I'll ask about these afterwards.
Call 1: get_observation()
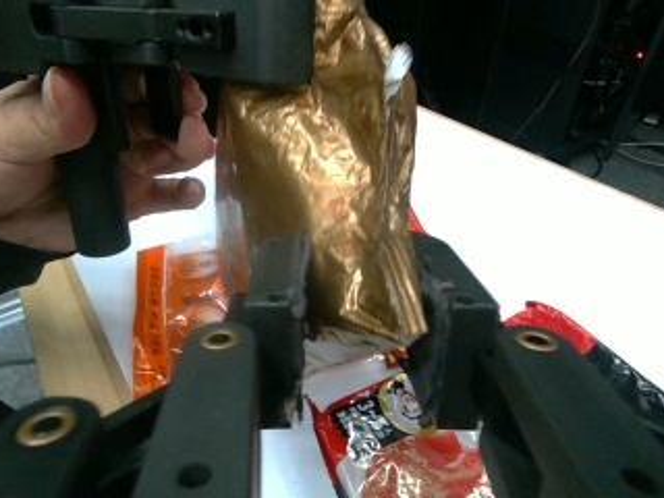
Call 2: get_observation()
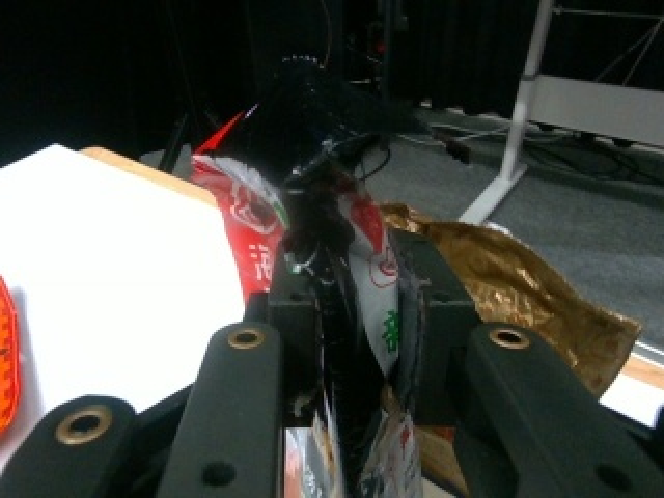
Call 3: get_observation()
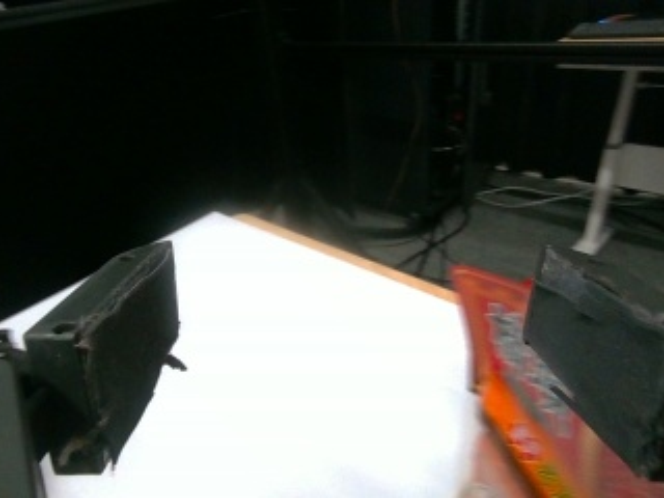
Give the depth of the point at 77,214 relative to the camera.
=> About 45.4 inches.
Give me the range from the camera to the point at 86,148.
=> About 44.5 inches.
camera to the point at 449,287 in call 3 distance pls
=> About 62.5 inches.
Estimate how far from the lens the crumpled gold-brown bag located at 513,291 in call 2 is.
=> About 6.2 inches.
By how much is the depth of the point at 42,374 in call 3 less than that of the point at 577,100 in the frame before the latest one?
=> 53.1 inches.
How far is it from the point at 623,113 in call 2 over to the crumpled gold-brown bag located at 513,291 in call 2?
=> About 59.0 inches.
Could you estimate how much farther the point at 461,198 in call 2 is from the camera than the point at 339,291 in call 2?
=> About 61.0 inches.
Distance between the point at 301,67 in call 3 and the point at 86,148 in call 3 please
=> About 30.3 inches.
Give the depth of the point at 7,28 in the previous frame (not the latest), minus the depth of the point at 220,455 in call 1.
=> 39.8 inches.
